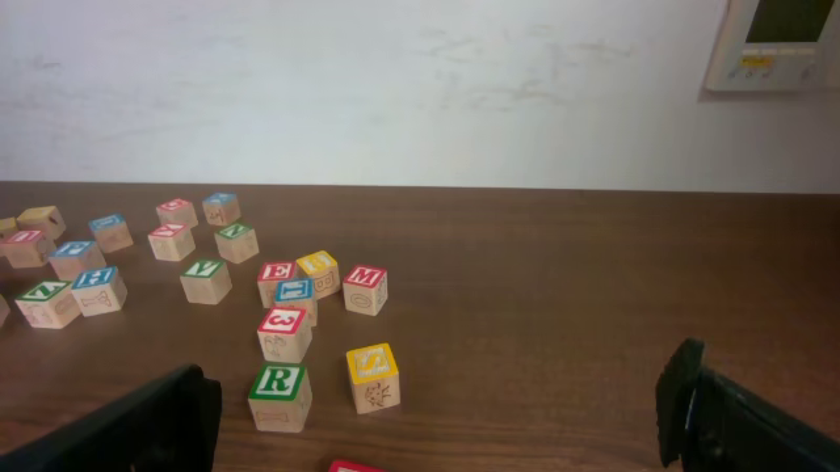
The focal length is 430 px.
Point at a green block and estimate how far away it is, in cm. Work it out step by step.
Location: (278, 382)
Endpoints: (256, 380), (300, 383)
Apparent size = sqrt((300 - 256)^2 + (383 - 380)^2) = 44 px
True size: about 3.0 cm
Distance = focal length * true size / apparent size = 430 * 3.0 / 44 = 29.3 cm
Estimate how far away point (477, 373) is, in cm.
31.9
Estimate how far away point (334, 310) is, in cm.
38.5
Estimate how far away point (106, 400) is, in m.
0.30
